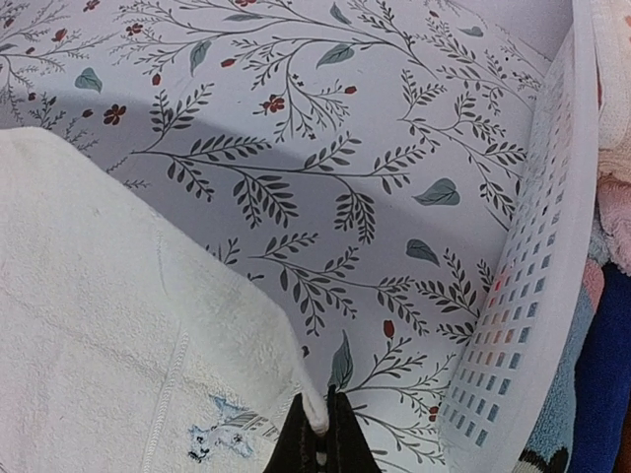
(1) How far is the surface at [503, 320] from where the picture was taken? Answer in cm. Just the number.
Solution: 13.7
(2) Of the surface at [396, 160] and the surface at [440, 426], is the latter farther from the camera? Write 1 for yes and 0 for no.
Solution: 0
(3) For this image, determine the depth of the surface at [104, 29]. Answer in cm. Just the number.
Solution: 19.8
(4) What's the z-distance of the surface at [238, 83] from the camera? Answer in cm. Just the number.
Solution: 19.8
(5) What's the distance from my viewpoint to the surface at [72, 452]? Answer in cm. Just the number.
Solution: 13.9
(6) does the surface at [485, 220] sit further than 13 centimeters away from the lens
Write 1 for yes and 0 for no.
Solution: 1
